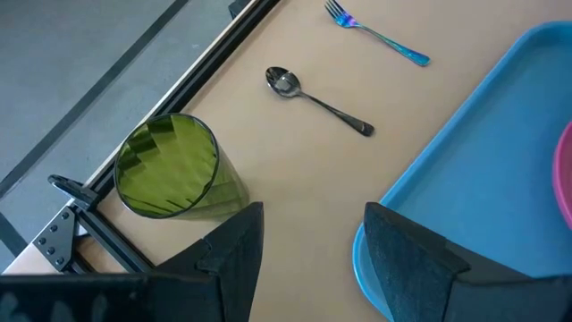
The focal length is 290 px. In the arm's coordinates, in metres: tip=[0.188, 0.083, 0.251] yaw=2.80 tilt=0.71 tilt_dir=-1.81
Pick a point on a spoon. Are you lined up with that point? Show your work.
Spoon: pixel (282, 80)
Where the gripper would land if lowered straight down: (317, 254)
Offset right in the picture ≈ -0.040 m
Offset up in the picture ≈ 0.235 m
Picture right, in the arm's axes = (cos(yaw), sin(yaw)) = (cos(2.80), sin(2.80)) = (-0.942, 0.335)
Picture up, in the arm's axes = (-sin(yaw), cos(yaw)) = (-0.335, -0.942)
Move = offset right · picture right + offset up · picture up = -0.040 · (-0.942, 0.335) + 0.235 · (-0.335, -0.942) = (-0.041, -0.235) m
Target = tip + move = (0.188, 0.083) + (-0.041, -0.235) = (0.147, -0.152) m
Distance to move = √((-0.041)² + (-0.235)²) = 0.239 m
Lined up (within 0.02 m)? 0.239 ≥ 0.02, so no
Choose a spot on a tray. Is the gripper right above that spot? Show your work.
Tray: pixel (474, 190)
Where the gripper would land if lowered straight down: (317, 254)
Offset right in the picture ≈ 0.192 m
Offset up in the picture ≈ 0.070 m
Picture right, in the arm's axes = (cos(yaw), sin(yaw)) = (cos(2.80), sin(2.80)) = (-0.942, 0.335)
Picture up, in the arm's axes = (-sin(yaw), cos(yaw)) = (-0.335, -0.942)
Move = offset right · picture right + offset up · picture up = 0.192 · (-0.942, 0.335) + 0.070 · (-0.335, -0.942) = (-0.204, -0.002) m
Target = tip + move = (0.188, 0.083) + (-0.204, -0.002) = (-0.016, 0.081) m
Distance to move = √((-0.204)² + (-0.002)²) = 0.204 m
Lined up (within 0.02 m)? 0.204 ≥ 0.02, so no
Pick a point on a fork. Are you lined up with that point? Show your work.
Fork: pixel (342, 17)
Where the gripper would land if lowered straight down: (317, 254)
Offset right in the picture ≈ 0.052 m
Offset up in the picture ≈ 0.351 m
Picture right, in the arm's axes = (cos(yaw), sin(yaw)) = (cos(2.80), sin(2.80)) = (-0.942, 0.335)
Picture up, in the arm's axes = (-sin(yaw), cos(yaw)) = (-0.335, -0.942)
Move = offset right · picture right + offset up · picture up = 0.052 · (-0.942, 0.335) + 0.351 · (-0.335, -0.942) = (-0.167, -0.313) m
Target = tip + move = (0.188, 0.083) + (-0.167, -0.313) = (0.021, -0.230) m
Distance to move = √((-0.167)² + (-0.313)²) = 0.355 m
Lined up (within 0.02 m)? 0.355 ≥ 0.02, so no
